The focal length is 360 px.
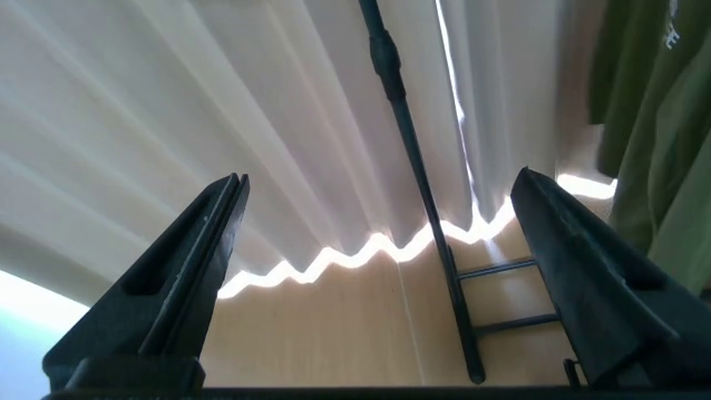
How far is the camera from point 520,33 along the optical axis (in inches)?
26.56

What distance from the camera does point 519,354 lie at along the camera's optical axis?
2.908 ft

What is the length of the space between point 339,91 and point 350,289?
0.665m

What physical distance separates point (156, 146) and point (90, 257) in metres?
0.575

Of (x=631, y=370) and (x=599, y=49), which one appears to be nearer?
(x=631, y=370)

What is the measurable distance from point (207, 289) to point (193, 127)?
73.6cm

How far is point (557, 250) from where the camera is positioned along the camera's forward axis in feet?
0.412

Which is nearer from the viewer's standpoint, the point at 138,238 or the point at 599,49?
the point at 599,49

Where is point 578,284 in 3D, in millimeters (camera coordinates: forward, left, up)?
(113, -70, -26)

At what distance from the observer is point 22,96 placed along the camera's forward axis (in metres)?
0.671

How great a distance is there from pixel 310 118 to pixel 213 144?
0.742ft

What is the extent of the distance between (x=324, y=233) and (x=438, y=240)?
446 mm

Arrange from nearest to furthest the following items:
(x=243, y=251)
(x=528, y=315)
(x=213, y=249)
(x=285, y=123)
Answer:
(x=213, y=249) → (x=285, y=123) → (x=528, y=315) → (x=243, y=251)

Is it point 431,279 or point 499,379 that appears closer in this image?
point 499,379

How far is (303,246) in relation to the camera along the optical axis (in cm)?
114.1

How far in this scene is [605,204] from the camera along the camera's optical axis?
40.23 inches

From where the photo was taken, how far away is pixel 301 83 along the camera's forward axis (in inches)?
28.63

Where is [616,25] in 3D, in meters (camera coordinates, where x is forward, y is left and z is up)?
(0.658, -0.476, 0.319)

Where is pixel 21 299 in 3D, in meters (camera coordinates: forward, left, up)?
(1.110, 1.033, -0.308)

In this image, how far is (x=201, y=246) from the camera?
112 mm

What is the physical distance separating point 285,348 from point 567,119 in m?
0.994

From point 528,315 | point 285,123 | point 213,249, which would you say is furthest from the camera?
point 528,315

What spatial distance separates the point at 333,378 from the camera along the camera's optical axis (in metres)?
1.021
